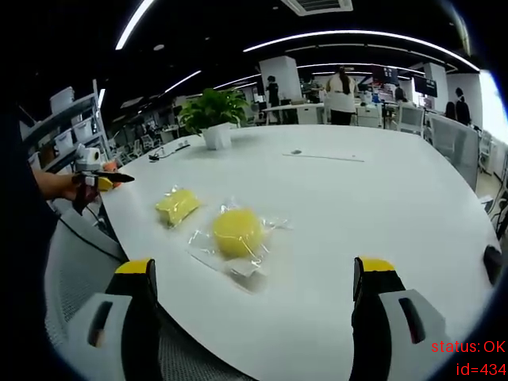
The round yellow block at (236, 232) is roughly 7.9 centimeters across.
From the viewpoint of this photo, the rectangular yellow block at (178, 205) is 35.4 centimeters away.
